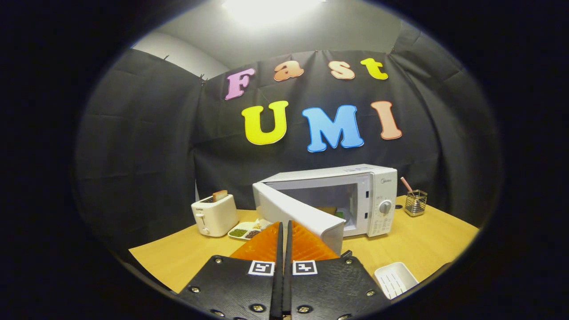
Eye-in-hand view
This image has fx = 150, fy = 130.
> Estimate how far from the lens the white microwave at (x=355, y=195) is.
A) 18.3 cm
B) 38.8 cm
B
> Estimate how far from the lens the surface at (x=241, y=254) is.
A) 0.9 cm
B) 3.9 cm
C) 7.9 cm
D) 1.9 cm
C
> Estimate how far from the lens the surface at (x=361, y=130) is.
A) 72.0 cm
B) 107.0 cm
A
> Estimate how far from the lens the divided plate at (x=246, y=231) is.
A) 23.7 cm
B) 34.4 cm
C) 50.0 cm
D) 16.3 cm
C
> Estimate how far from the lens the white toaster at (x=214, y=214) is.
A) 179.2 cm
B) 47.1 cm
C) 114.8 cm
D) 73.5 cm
B
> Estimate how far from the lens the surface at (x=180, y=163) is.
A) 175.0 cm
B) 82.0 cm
B
